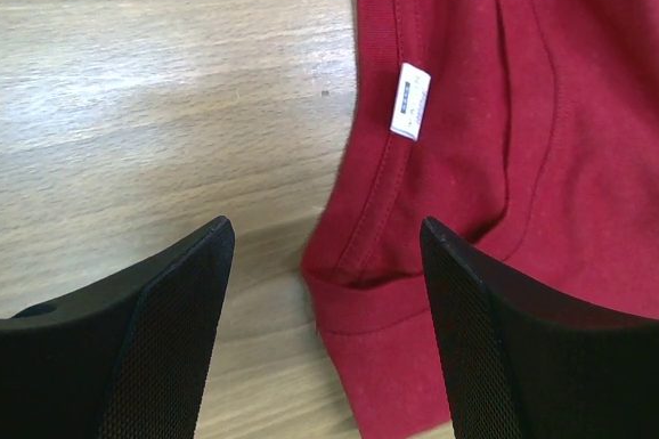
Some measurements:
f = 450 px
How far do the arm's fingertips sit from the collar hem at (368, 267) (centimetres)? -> ~4 cm
